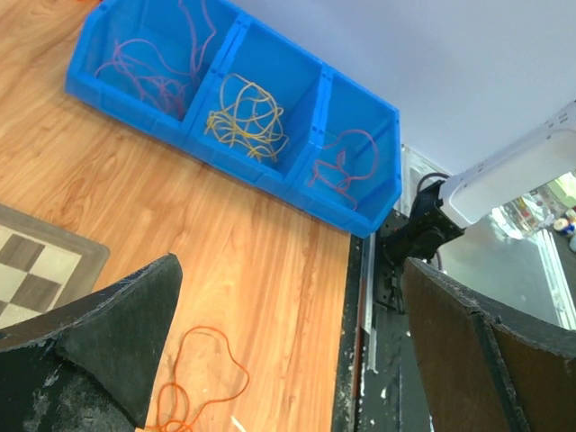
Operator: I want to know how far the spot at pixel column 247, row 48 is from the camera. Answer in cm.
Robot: About 63.4 centimeters.
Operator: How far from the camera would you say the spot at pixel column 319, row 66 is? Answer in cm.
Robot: About 63.9 centimeters from the camera.
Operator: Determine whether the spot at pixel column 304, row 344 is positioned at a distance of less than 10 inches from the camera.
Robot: no
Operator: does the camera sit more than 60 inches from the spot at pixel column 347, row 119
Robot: no
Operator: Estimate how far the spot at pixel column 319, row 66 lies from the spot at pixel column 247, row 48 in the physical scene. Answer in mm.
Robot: I get 119 millimeters.
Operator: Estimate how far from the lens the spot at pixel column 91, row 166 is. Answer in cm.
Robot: The spot at pixel column 91, row 166 sits about 47.2 centimeters away.
